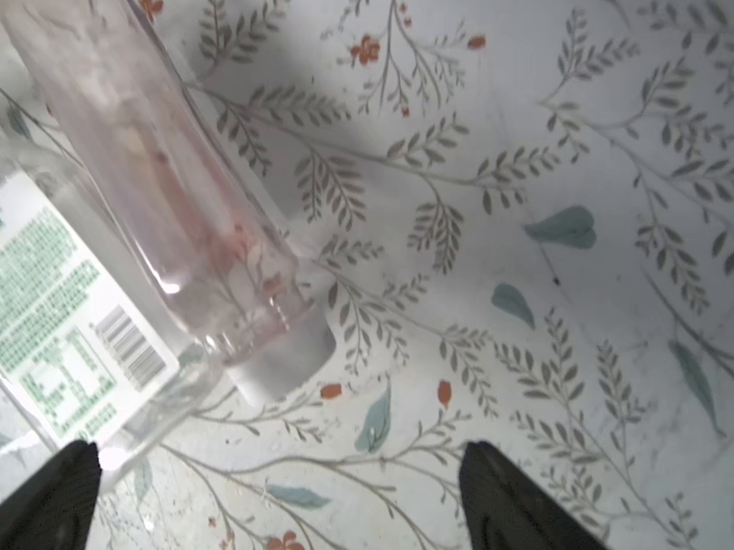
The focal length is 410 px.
[INFO] the spot at pixel (539, 142) depth estimate: 20.0 cm
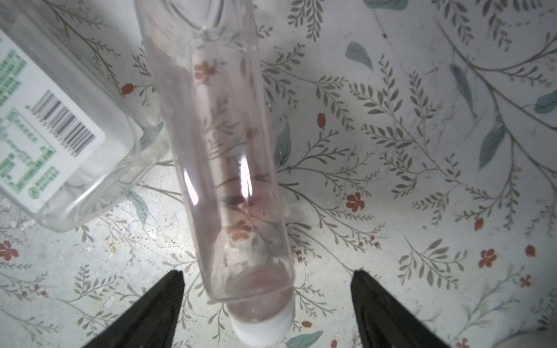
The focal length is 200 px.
[INFO] the spot at pixel (392, 113) depth estimate: 14.2 cm
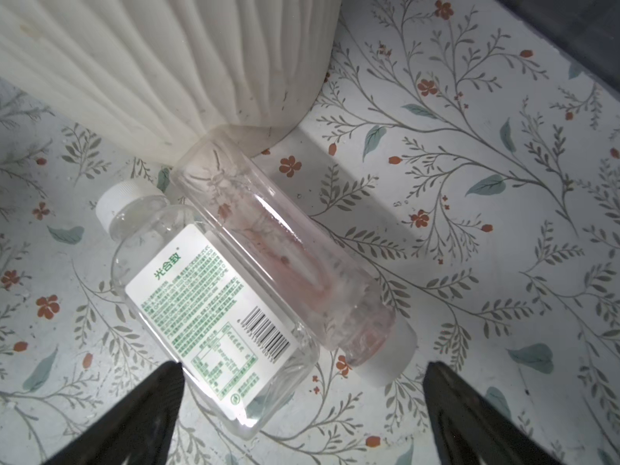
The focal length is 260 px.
[INFO] the spot at pixel (133, 196) depth estimate: 16.0 cm
